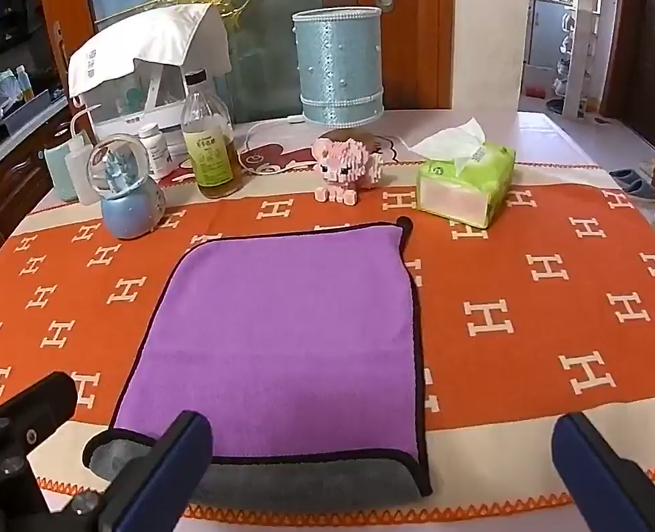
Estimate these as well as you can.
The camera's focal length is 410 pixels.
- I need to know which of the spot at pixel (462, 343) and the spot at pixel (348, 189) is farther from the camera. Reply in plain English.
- Of the two, the spot at pixel (462, 343) and the spot at pixel (348, 189), the farther is the spot at pixel (348, 189).
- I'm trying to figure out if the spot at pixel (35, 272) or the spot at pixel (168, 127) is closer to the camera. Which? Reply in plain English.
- Looking at the spot at pixel (35, 272) and the spot at pixel (168, 127), what sits nearer the lens is the spot at pixel (35, 272).
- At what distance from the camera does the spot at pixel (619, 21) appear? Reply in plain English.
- The estimated depth of the spot at pixel (619, 21) from the camera is 2.096 meters.
